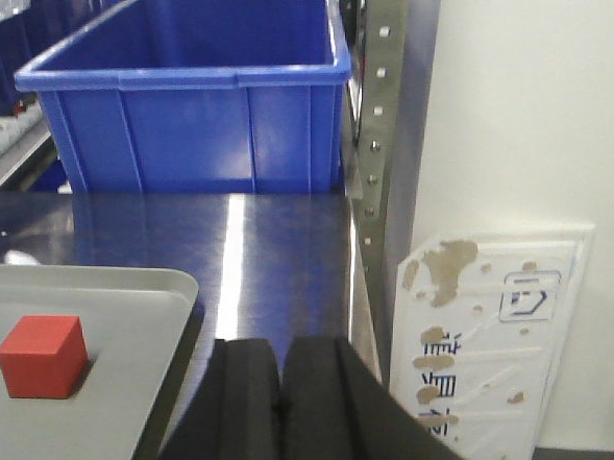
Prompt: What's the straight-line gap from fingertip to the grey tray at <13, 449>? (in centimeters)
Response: 24.2cm

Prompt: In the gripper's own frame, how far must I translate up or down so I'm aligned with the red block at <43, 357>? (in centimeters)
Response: down by 10.5cm

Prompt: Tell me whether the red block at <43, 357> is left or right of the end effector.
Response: left

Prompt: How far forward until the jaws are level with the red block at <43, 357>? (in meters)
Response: 0.158m

